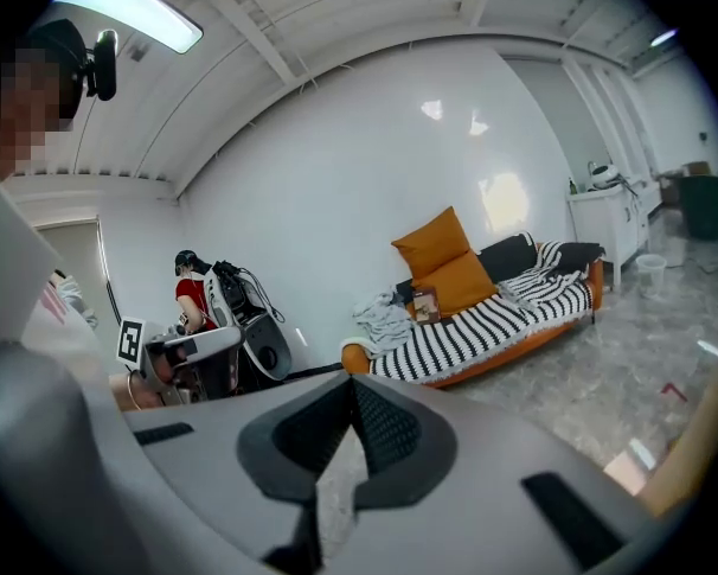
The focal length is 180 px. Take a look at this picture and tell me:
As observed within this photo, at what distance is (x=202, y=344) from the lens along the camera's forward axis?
0.17 m

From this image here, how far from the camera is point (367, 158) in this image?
3.819 feet

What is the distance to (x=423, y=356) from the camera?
2.806 feet

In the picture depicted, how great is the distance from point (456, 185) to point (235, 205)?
77.54 inches

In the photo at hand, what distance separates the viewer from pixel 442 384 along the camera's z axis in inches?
31.81

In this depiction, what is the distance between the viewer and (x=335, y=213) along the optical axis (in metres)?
1.31

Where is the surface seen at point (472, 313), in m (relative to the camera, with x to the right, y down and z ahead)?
(0.679, 0.155, 0.971)

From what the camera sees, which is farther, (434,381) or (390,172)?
(390,172)

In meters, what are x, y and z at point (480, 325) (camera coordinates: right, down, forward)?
(0.644, 0.199, 0.839)

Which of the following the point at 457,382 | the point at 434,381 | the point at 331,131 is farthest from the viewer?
the point at 331,131

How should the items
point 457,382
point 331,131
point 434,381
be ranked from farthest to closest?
point 331,131
point 457,382
point 434,381

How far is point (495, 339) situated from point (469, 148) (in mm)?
1294

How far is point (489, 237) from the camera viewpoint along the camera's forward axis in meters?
1.13

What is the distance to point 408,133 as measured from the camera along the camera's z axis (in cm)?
106.0

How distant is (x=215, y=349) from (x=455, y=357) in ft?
2.99

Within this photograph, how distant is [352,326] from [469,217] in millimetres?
1120

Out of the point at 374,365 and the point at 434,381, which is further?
the point at 374,365

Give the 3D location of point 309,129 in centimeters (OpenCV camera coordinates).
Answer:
(-39.7, -132.5, 117.5)

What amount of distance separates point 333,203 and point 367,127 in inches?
26.18

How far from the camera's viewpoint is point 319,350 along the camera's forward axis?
164.3 centimetres

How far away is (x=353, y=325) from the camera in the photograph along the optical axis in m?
1.11

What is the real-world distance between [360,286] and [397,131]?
4.055ft
